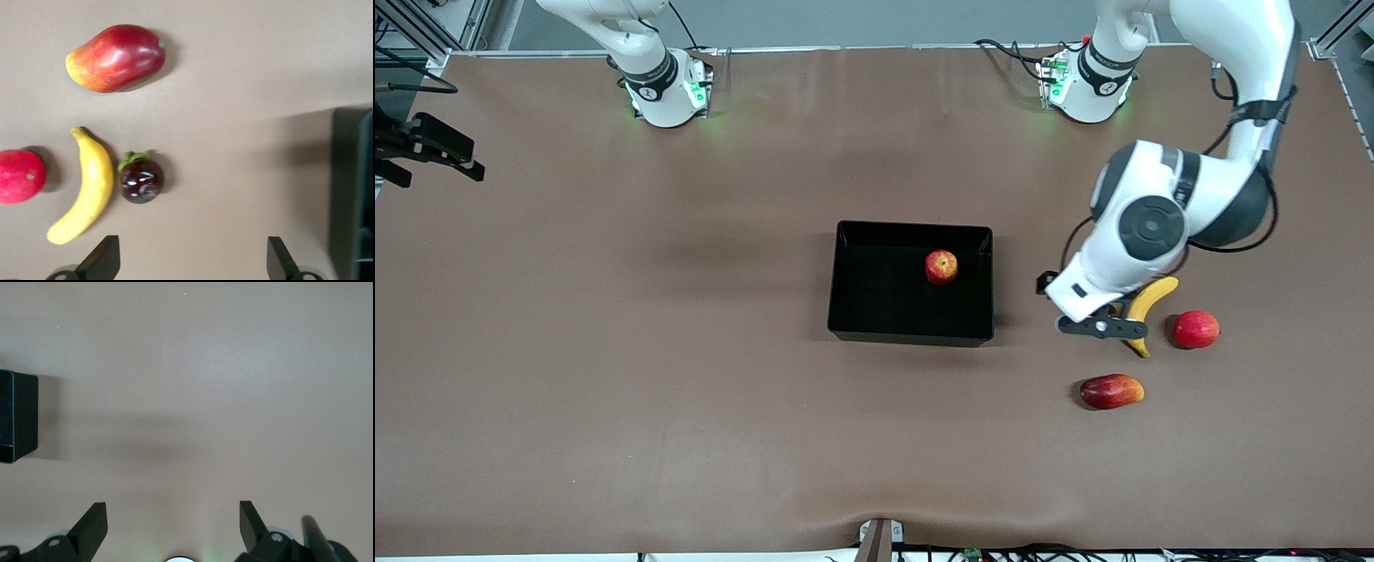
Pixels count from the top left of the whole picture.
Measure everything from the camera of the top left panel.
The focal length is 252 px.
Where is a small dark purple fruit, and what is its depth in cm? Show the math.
Location: (140, 180)
Endpoints: (141, 153), (141, 203)
Size in pixels = 203 - 153 = 50 px
Real size ~ 6.5 cm
Distance from the camera = focal length * real size / size in pixels = 252 * 6.5 / 50 = 32.8 cm
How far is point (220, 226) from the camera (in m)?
0.375
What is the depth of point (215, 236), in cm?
38.0
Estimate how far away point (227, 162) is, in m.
0.345
